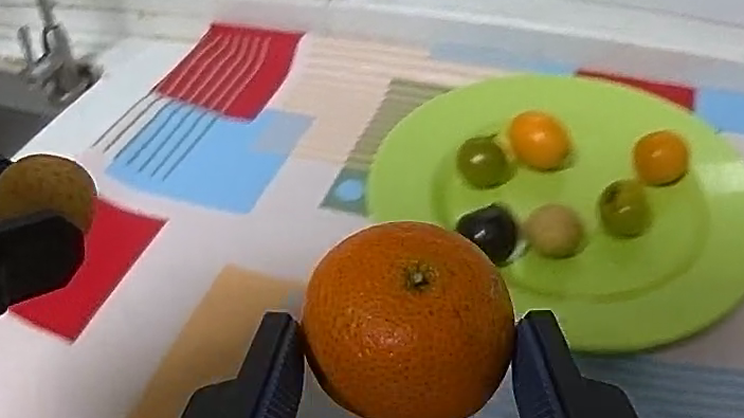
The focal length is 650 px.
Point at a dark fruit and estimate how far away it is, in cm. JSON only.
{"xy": [494, 230], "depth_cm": 30.2}
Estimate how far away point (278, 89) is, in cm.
45.7
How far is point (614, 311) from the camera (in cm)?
27.6
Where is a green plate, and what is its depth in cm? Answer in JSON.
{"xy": [659, 287], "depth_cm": 29.1}
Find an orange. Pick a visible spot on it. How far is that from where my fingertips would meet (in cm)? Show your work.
Where the fingertips would meet: at (412, 333), depth ≈ 12.9 cm
Orange: at (406, 321), depth ≈ 10.3 cm
Ahead = object depth - fingertip depth = 10.3 - 12.9 = -2.6 cm
Right of the fingertips ≈ -0.1 cm
Down from the fingertips ≈ -1.0 cm
Distance = √(ahead² + right² + down²) = √((-2.6)² + (-0.1)² + (-1.0)²) = 2.8 cm
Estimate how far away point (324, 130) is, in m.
0.42
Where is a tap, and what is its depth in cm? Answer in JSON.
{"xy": [54, 68], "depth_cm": 47.4}
